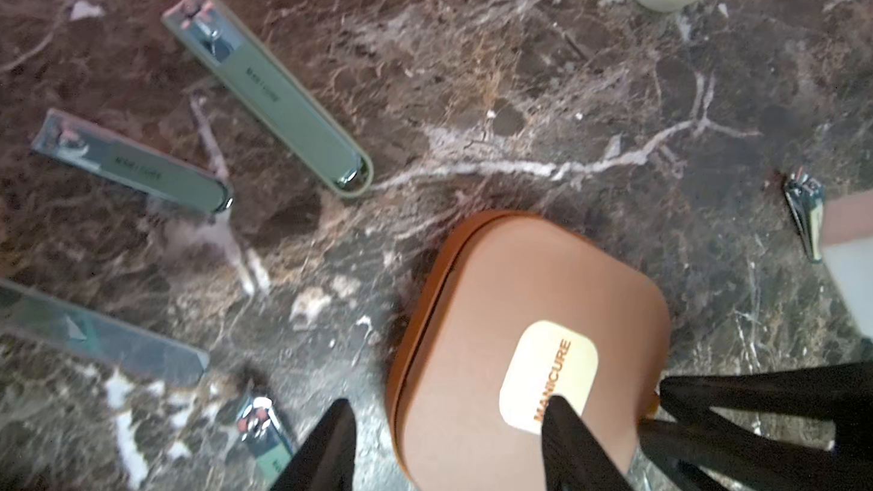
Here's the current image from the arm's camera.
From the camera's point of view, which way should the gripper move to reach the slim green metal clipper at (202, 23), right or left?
left
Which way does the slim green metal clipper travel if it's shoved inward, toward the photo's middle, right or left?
right
